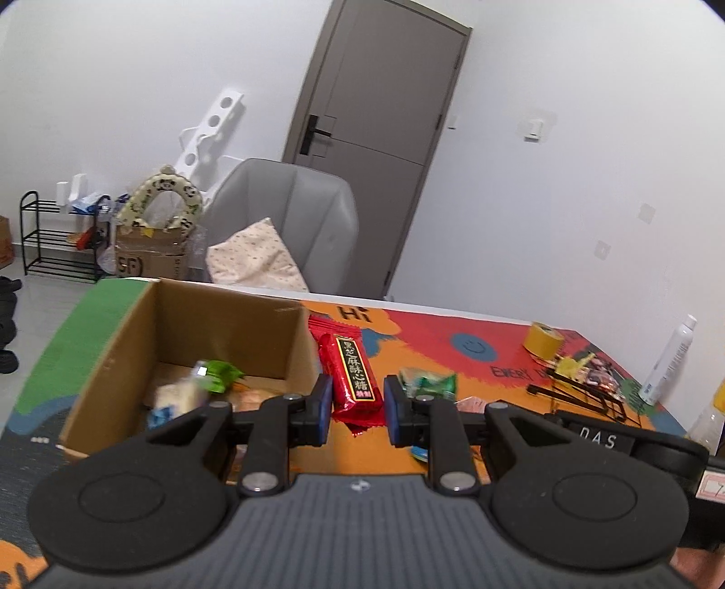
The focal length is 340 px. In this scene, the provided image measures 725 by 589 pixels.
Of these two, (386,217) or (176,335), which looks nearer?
(176,335)

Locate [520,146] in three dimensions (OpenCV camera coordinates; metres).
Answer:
(0.680, -0.661, 1.198)

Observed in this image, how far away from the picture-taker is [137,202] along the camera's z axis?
1.252 metres

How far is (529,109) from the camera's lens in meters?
1.134

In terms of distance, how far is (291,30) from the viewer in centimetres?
134.0

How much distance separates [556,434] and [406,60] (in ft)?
6.809

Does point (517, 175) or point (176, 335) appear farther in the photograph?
point (517, 175)

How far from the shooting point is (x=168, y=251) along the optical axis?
4.749 feet

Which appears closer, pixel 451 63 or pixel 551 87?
pixel 551 87

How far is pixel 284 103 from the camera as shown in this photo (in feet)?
5.079

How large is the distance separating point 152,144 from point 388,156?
1346 millimetres

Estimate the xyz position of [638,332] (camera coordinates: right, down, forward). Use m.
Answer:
(0.767, 0.081, 0.692)

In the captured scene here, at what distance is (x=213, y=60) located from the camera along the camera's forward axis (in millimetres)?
1313

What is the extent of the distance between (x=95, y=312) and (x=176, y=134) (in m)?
1.565

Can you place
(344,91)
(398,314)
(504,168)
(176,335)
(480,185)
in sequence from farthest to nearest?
(344,91)
(480,185)
(504,168)
(398,314)
(176,335)

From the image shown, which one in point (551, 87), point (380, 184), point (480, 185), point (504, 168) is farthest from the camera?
point (380, 184)

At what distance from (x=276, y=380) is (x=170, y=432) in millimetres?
272

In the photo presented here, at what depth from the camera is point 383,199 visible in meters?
1.964

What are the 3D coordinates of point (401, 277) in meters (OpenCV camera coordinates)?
(0.262, -0.162, 2.111)

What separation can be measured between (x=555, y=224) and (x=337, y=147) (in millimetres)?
1233

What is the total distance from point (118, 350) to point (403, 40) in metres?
2.064

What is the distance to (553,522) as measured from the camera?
4.3 centimetres

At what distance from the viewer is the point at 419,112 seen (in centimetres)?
174.7
